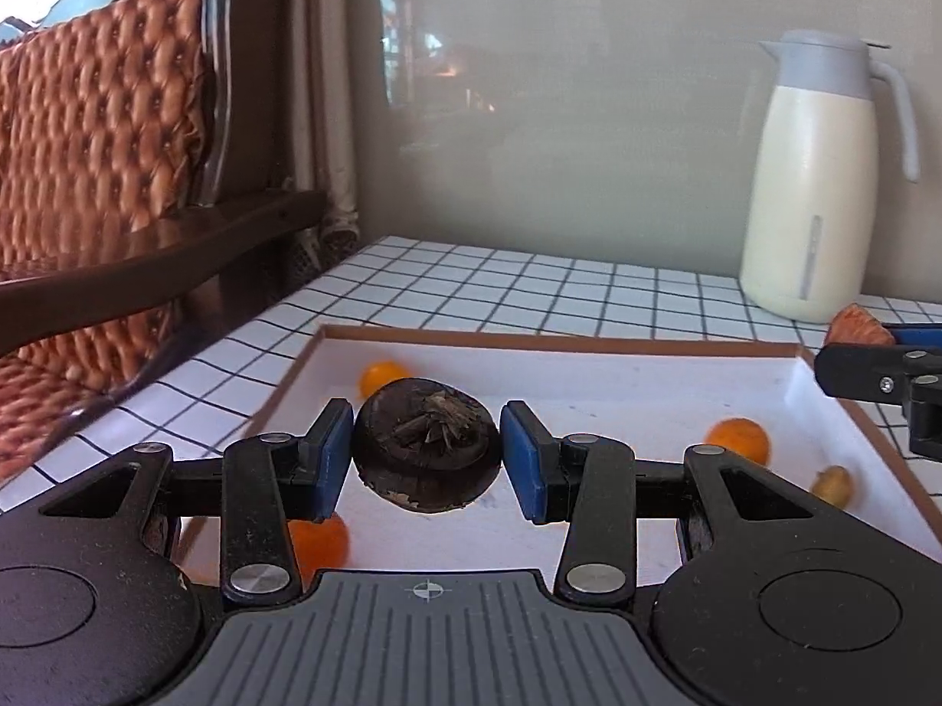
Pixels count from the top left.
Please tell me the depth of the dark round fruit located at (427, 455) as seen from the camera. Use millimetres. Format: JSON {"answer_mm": 130}
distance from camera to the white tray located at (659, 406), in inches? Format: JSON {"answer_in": 13.7}
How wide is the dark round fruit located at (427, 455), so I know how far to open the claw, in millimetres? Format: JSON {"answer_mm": 37}
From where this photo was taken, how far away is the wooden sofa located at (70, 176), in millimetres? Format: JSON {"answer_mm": 664}
